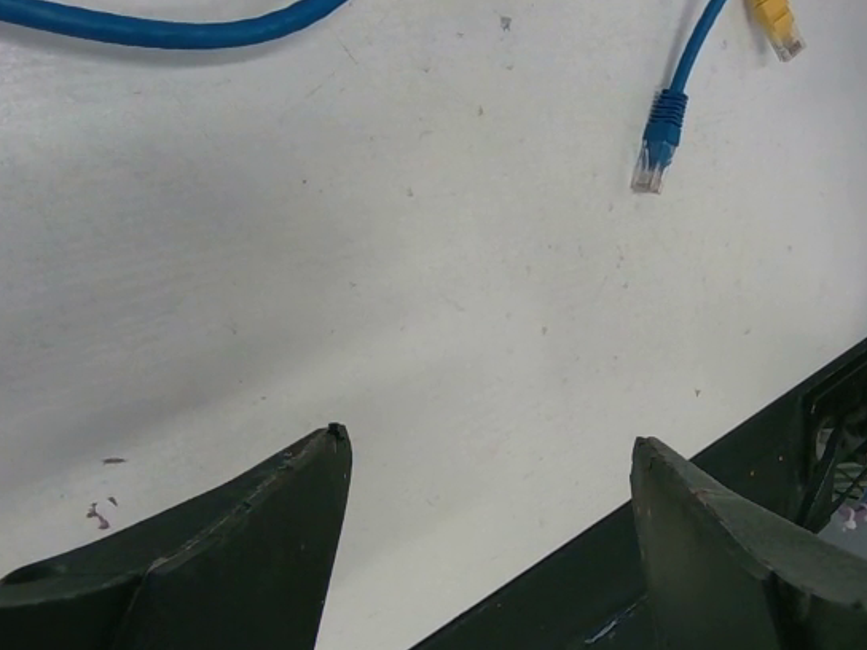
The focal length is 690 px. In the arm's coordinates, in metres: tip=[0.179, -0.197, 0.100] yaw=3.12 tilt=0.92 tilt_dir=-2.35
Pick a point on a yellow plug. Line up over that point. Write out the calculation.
Yellow plug: at (784, 37)
Going straight down, the gripper lands at: (300, 362)
Gap right in the picture: about 0.251 m
Gap up in the picture: about 0.122 m
Picture right, in the arm's axes = (cos(yaw), sin(yaw)) = (cos(3.12), sin(3.12)) = (-1.000, 0.022)
Picture up, in the arm's axes = (-sin(yaw), cos(yaw)) = (-0.022, -1.000)
Move = gap right * picture right + gap up * picture up = 0.251 * (-1.000, 0.022) + 0.122 * (-0.022, -1.000) = (-0.254, -0.116) m
Goal = tip + move = (0.179, -0.197) + (-0.254, -0.116) = (-0.075, -0.313) m
Length of the move = sqrt((-0.254)^2 + (-0.116)^2) = 0.279 m
Lined up already (within 0.02 m)? 0.279 >= 0.02, so no
